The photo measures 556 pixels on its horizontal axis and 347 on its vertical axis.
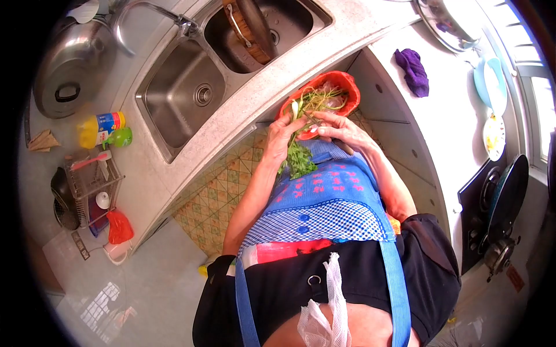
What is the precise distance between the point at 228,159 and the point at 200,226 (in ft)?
2.92

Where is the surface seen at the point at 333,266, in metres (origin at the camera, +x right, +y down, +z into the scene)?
(0.046, 0.103, 0.172)

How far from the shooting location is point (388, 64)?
402mm

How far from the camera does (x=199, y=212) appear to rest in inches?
63.26

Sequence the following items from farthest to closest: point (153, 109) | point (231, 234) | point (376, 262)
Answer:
point (153, 109)
point (231, 234)
point (376, 262)

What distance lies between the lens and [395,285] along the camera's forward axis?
0.14 m

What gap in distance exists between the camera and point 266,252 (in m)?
0.22

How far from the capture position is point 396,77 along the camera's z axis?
1.356 feet

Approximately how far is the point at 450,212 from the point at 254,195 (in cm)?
75.0

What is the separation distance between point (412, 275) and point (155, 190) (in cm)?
87.6

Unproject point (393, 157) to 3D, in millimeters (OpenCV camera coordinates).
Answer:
(755, -111, 1155)

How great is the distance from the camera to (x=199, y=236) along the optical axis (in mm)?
1740

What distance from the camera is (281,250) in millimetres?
220

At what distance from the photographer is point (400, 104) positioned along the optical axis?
19.07 inches

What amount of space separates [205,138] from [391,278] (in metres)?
0.57

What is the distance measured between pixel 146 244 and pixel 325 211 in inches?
83.42

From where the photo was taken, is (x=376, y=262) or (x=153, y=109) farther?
(x=153, y=109)

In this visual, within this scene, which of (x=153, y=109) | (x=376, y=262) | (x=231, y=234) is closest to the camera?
(x=376, y=262)

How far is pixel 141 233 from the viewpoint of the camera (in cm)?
73.8

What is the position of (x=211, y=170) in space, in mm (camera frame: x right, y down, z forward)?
(-661, -13, 1391)

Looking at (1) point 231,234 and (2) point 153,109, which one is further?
(2) point 153,109

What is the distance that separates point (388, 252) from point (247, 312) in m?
0.18

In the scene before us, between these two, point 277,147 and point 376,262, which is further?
point 277,147
